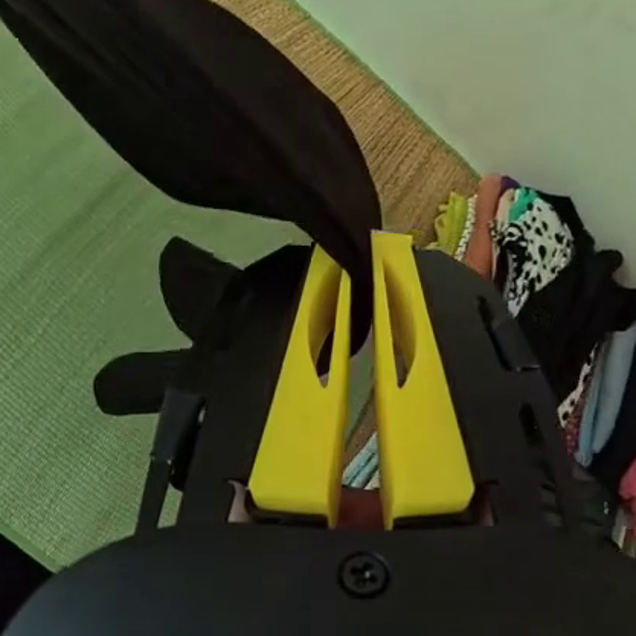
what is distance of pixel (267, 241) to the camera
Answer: About 57.1 centimetres.
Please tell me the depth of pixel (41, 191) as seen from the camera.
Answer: About 46.0 centimetres.
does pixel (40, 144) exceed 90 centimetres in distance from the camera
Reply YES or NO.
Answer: NO.
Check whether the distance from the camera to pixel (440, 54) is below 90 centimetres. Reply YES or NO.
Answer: YES.
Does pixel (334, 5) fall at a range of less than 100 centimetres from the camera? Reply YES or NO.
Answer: YES.
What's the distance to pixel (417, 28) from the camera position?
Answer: About 59.7 centimetres.
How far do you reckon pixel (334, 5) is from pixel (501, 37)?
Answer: About 31.5 centimetres.
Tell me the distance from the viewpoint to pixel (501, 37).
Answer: About 53.0 centimetres.
